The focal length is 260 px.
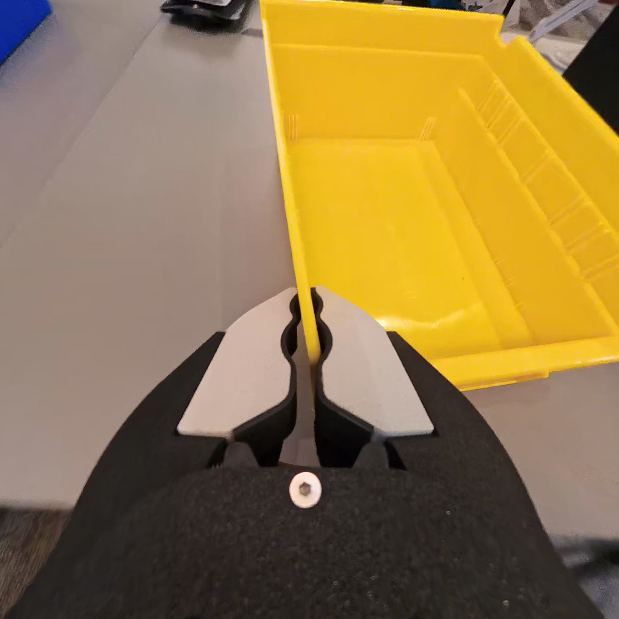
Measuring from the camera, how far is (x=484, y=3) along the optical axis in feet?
5.31

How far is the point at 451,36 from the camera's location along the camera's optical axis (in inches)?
9.06

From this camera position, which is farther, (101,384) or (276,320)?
(101,384)

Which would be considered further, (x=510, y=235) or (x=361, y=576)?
(x=510, y=235)

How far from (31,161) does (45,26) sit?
1.033 ft

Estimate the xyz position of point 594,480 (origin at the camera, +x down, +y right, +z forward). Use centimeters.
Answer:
(11.6, 19.3, 17.6)

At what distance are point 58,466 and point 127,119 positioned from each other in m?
0.34

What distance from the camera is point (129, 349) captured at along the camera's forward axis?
0.610 ft

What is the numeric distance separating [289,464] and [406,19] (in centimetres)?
35.8

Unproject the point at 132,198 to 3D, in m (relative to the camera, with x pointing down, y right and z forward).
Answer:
(-0.103, -0.166, 0.242)

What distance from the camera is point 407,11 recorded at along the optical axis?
214 millimetres

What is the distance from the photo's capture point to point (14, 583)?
0.61m

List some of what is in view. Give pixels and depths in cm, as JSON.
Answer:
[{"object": "grey table", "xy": [140, 207], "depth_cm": 23.9}, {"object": "empty yellow plastic drawer bin", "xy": [385, 234], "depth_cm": 24.7}]

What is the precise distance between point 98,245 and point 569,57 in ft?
2.46

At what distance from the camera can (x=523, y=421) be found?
0.617 ft

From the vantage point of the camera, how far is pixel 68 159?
257mm

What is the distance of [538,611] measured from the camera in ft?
0.12

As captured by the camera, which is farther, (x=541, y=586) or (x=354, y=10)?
(x=354, y=10)
